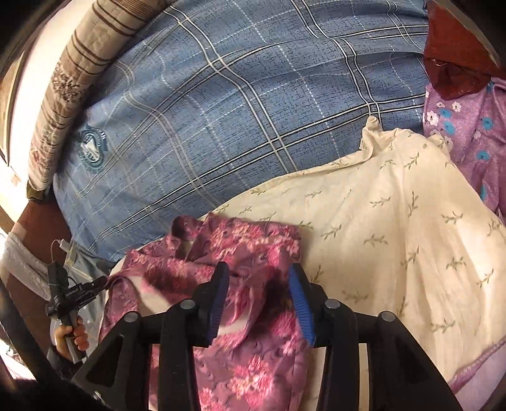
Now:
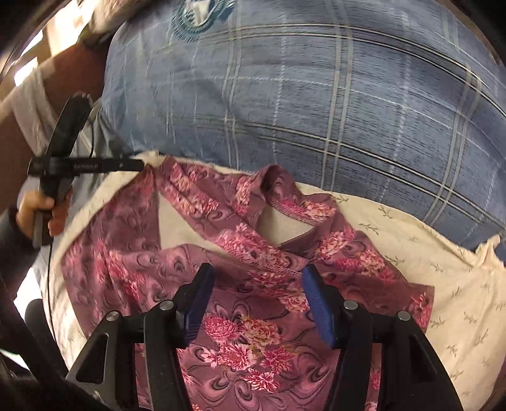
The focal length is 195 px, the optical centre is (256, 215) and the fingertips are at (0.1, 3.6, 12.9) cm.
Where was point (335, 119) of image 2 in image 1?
[186, 167]
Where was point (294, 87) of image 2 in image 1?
[159, 166]
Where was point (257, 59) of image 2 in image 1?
[136, 162]
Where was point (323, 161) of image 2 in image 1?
[200, 194]
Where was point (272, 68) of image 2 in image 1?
[145, 163]
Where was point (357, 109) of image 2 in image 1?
[191, 151]
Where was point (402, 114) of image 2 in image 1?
[212, 130]
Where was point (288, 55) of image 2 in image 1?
[146, 149]
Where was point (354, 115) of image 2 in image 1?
[192, 156]
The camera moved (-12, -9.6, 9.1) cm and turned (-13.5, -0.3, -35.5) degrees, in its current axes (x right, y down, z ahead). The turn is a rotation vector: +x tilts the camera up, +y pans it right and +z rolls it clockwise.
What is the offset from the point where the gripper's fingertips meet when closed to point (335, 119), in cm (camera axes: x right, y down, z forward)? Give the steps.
Same point in image 1: (186, 167)
Lens distortion: too large to triangulate
Depth ≈ 19.6 cm
Right of the camera ≈ 9.3 cm
Down from the camera ≈ -11.3 cm
Offset = (right, down, depth) - fingertips = (9.3, -11.3, 19.6) - (0.1, 3.6, 12.9) = (9.2, -14.9, 6.7) cm
Between the fingers? no
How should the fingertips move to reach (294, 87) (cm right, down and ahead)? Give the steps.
Same point in image 1: (159, 166)
Lens distortion: too large to triangulate
Depth ≈ 20.2 cm
Right of the camera ≈ 4.7 cm
Down from the camera ≈ -16.0 cm
Offset = (right, down, depth) - fingertips = (4.7, -16.0, 20.2) - (0.1, 3.6, 12.9) = (4.6, -19.6, 7.3) cm
Between the fingers? no
